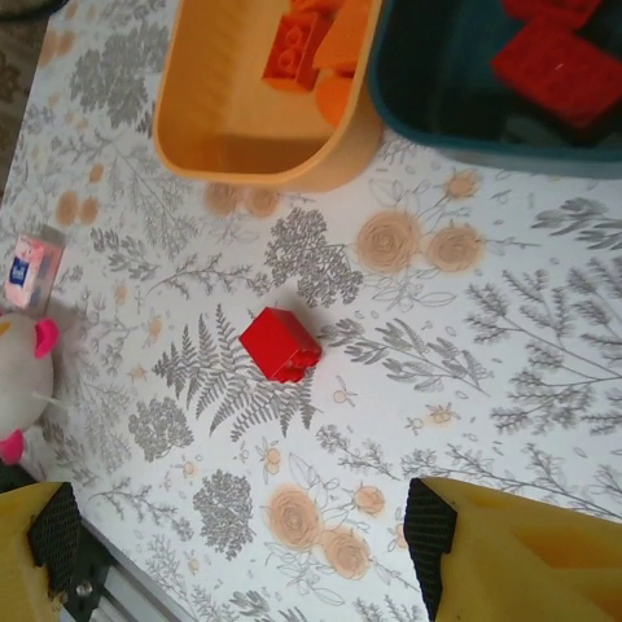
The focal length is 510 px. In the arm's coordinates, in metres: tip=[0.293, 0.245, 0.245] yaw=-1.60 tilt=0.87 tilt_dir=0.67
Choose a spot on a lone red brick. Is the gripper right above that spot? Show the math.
Lone red brick: pixel (279, 344)
Going straight down, the gripper lands at: (495, 435)
Offset right in the image ≈ -0.116 m
Offset up in the image ≈ 0.058 m
Image right, in the arm's axes = (cos(yaw), sin(yaw)) = (cos(-1.60), sin(-1.60)) = (-0.029, -1.000)
Image up, in the arm's axes = (-sin(yaw), cos(yaw)) = (1.000, -0.029)
Move = offset right * image right + offset up * image up = -0.116 * (-0.029, -1.000) + 0.058 * (1.000, -0.029) = (0.061, 0.114) m
Goal = tip + move = (0.293, 0.245) + (0.061, 0.114) = (0.354, 0.359) m
Distance to move = sqrt(0.061^2 + 0.114^2) = 0.129 m
Lined up (within 0.02 m)? 0.129 >= 0.02, so no
